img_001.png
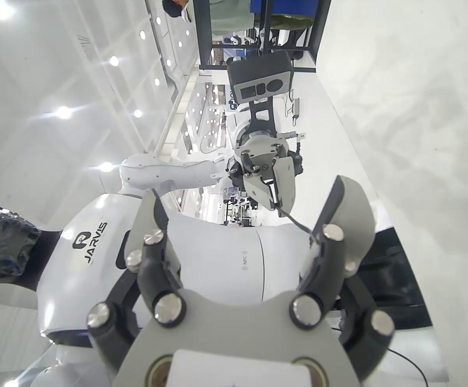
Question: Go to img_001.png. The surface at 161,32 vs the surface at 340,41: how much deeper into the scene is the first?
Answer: about 426.4 cm

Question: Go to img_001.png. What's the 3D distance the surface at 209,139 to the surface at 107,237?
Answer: about 625.3 cm

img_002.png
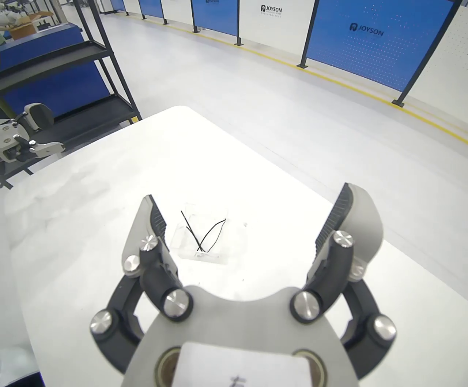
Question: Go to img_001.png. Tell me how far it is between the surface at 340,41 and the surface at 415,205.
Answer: about 36.0 cm

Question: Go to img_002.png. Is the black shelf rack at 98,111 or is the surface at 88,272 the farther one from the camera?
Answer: the black shelf rack at 98,111

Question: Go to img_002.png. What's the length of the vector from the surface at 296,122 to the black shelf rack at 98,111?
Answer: about 176.4 cm

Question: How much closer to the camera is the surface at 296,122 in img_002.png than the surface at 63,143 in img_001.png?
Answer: 118.6 cm

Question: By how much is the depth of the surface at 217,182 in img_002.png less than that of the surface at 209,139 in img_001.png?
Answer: 581.4 cm

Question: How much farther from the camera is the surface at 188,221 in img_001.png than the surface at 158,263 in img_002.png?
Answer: 37.9 cm

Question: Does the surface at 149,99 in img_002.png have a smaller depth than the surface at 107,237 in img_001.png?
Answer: no

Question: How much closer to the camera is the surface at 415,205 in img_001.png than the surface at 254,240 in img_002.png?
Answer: 15.4 cm

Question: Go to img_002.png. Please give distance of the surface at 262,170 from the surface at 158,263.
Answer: about 40.9 cm

